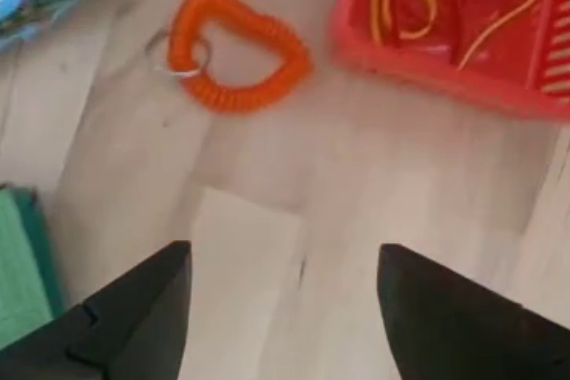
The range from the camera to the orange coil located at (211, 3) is 8 inches.
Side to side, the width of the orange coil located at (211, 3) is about 2 inches.
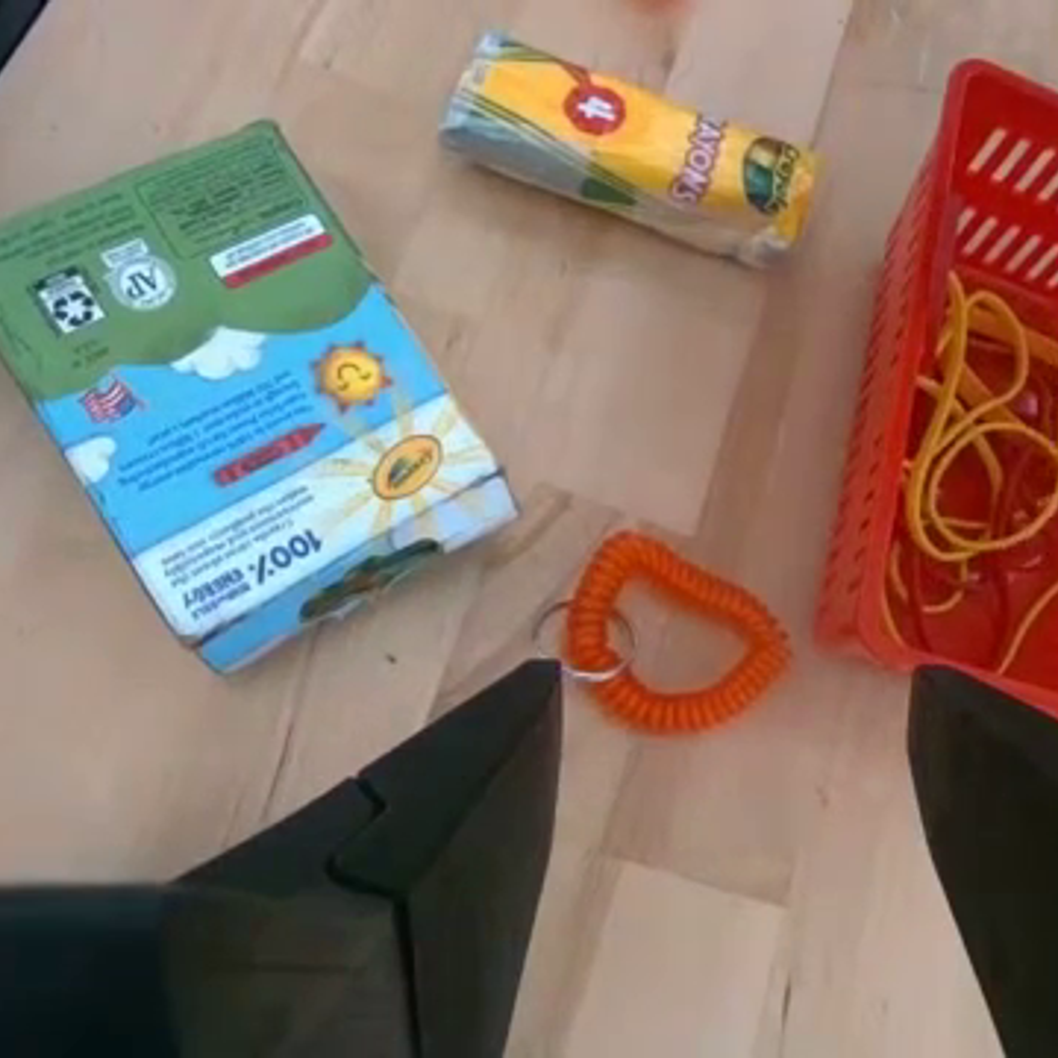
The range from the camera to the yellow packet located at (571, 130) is 9 inches.
